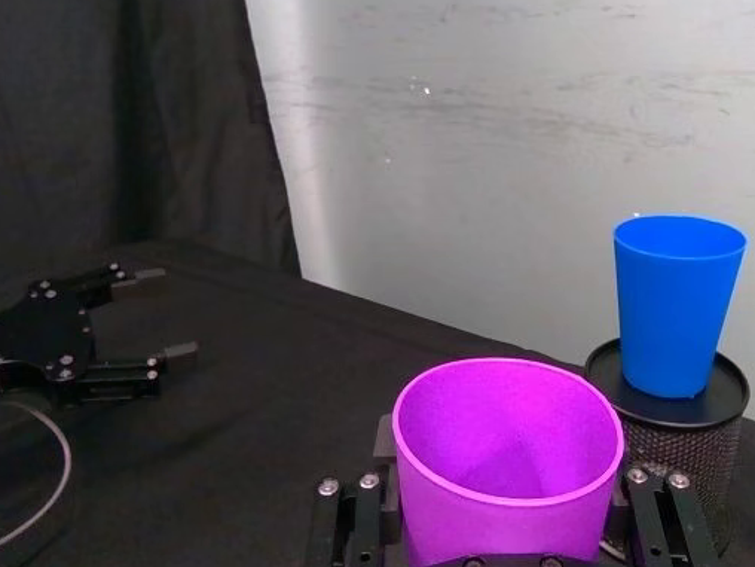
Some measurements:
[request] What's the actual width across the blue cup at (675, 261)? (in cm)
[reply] roughly 5.0 centimetres
